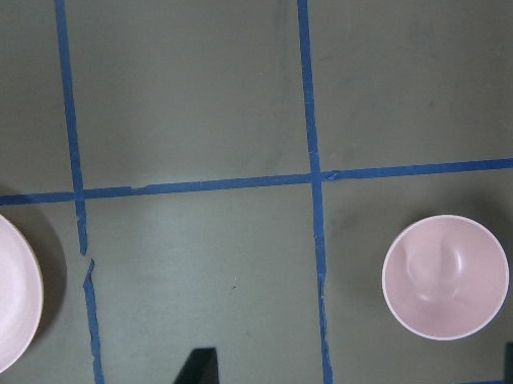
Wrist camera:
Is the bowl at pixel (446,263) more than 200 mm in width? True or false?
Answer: false
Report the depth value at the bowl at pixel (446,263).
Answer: 48.1 cm
